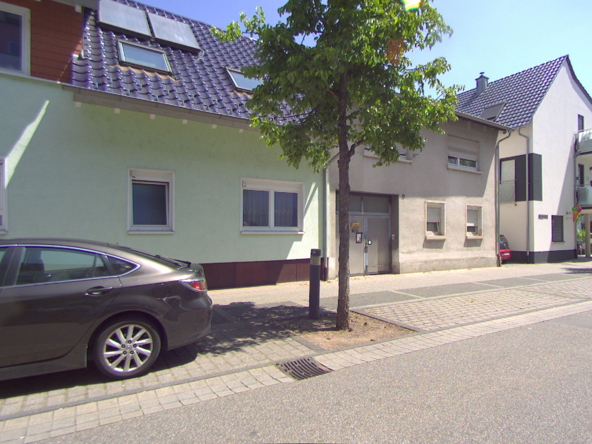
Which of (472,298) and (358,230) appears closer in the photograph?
(472,298)

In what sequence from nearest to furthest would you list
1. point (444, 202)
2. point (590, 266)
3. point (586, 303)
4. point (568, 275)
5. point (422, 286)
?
point (586, 303) → point (422, 286) → point (568, 275) → point (444, 202) → point (590, 266)

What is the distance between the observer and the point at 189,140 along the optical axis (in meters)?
9.08

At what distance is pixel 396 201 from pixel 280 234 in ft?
16.2

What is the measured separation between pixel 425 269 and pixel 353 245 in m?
3.37

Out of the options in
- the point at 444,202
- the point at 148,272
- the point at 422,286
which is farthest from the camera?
the point at 444,202

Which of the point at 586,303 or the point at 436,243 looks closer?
the point at 586,303

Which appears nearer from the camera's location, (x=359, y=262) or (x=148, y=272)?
(x=148, y=272)

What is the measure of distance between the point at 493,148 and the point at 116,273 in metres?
17.0

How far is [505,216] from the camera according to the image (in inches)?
751

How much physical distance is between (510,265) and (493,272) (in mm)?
3151

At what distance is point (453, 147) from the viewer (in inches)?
590

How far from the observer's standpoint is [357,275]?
12087 mm

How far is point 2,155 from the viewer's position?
721cm

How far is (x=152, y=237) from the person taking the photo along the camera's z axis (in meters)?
8.62

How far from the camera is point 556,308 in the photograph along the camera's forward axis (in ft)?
23.8

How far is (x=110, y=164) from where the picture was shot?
819cm

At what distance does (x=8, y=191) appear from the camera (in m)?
7.26

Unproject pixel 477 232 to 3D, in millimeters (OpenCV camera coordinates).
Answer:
(7964, 436, 15783)

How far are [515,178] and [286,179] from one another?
14179 mm

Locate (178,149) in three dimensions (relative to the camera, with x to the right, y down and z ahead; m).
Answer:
(-2.85, -1.69, 8.97)

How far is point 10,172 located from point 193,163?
359 centimetres

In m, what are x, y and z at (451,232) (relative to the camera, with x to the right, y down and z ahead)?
(6.35, 0.40, 14.70)
